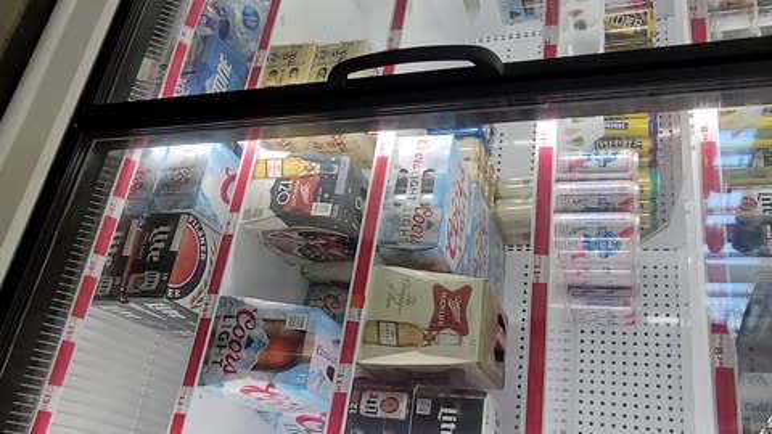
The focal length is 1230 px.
Camera distance of the miller lite box seen at <433, 325>? [feet] Round it. Leave out the unit. Answer: 7
I'd like the distance from the camera to the cooler door handle. [feet] Round it. Leave out the unit. Answer: 6
What distance separates the canned drink seen at <599, 166> from the camera? [feet] Round it. Leave out the unit. Answer: 8
What is the distance between the camera and the surface at <472, 349>? [feet] Round it. Leave out the unit. Answer: 7
Tell me the distance between the camera and the surface at <179, 129>. [feet] Round it. Leave out the unit. Answer: 7
Guess how far the surface at <140, 222> is from the lens. [feet] Round it. Leave out the unit. Answer: 7
Quick one: depth of the surface at <443, 113>? [feet] Round it. Leave out the unit. Answer: 6
